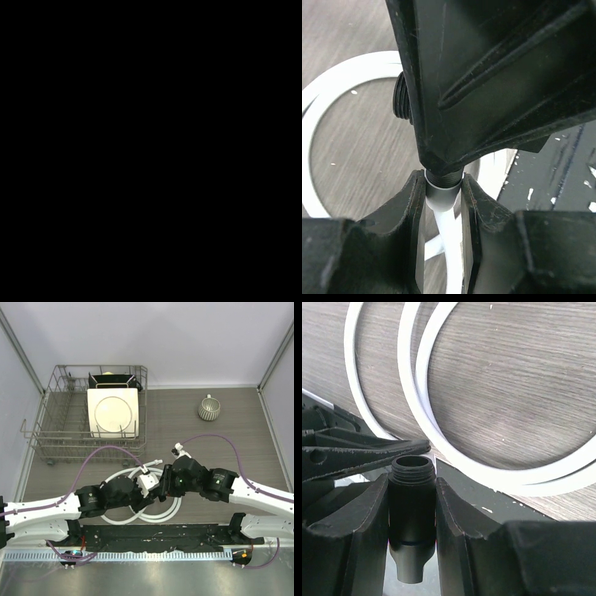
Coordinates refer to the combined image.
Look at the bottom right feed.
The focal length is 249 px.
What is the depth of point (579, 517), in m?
0.23
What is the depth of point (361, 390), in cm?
36.5
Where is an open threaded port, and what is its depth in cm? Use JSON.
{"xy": [410, 465], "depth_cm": 13.1}
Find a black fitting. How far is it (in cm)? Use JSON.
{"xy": [410, 511], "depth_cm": 12.1}
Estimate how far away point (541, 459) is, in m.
0.23
